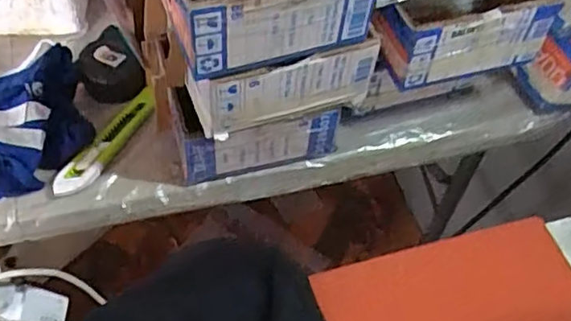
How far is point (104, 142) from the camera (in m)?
0.61
